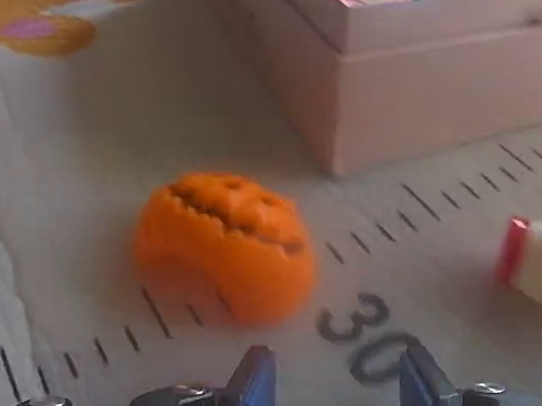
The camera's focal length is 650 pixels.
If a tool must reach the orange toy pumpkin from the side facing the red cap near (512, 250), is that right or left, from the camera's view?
right

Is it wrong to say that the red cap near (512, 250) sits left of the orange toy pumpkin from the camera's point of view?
yes

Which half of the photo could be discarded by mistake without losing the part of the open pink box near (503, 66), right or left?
left

